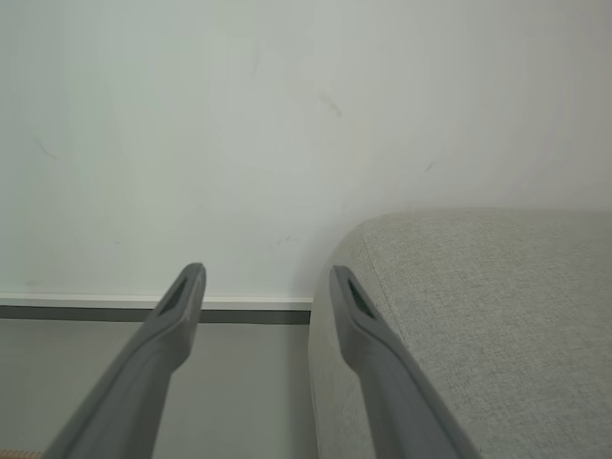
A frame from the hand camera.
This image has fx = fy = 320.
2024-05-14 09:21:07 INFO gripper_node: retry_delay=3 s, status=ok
Q: Work out how far the spot at <331, 410> is from the camera's viewpoint. Roughly is fine.
A: The spot at <331, 410> sits about 281 millimetres away.
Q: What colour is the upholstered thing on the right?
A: It is grey.
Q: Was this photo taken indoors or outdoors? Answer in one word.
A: Indoors
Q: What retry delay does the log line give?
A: The log line gives a retry delay of 3 s.
Q: is the camera less than 400 millimetres away from the seat seen at <506, 307>
Answer yes or no.
A: Yes.
Q: Is the spot at <225, 42> farther from the camera than the spot at <455, 193>, or is it the other way around?
A: Looks like the spot at <455, 193>.
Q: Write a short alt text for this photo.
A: Two gripper fingers point towards a pale wall, with a rounded, fabric-covered piece of furniture on the right.
